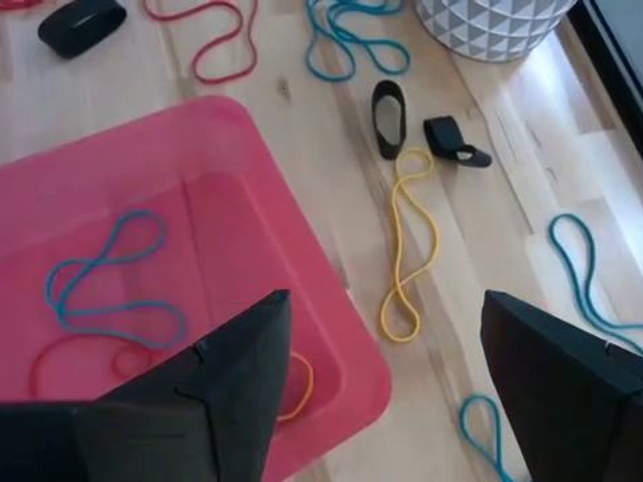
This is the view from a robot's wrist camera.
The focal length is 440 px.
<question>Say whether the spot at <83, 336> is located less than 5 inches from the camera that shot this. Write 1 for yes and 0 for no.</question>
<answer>0</answer>
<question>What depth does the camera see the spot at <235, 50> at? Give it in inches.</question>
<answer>12.9</answer>
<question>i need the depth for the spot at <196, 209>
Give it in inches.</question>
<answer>11.3</answer>
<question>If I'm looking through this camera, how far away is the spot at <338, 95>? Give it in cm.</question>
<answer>32.5</answer>
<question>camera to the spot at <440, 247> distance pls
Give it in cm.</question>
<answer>29.8</answer>
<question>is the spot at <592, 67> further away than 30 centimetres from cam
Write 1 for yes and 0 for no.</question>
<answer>1</answer>
